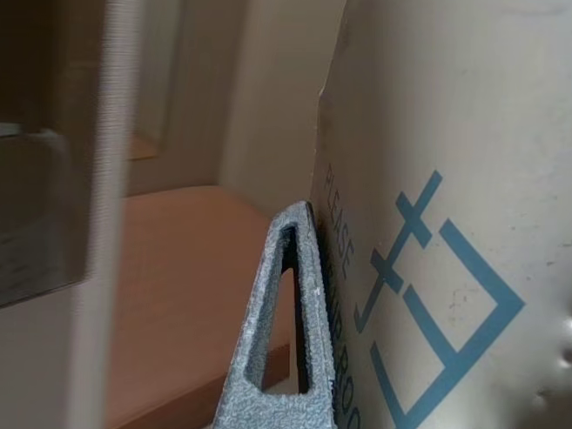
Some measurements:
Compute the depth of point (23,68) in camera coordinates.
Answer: 18.3 cm.
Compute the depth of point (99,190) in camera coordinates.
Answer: 23.6 cm.
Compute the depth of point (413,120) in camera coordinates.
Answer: 8.8 cm.
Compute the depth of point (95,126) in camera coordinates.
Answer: 21.8 cm.
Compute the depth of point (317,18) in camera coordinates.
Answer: 93.2 cm.
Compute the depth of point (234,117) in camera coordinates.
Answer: 109.6 cm.
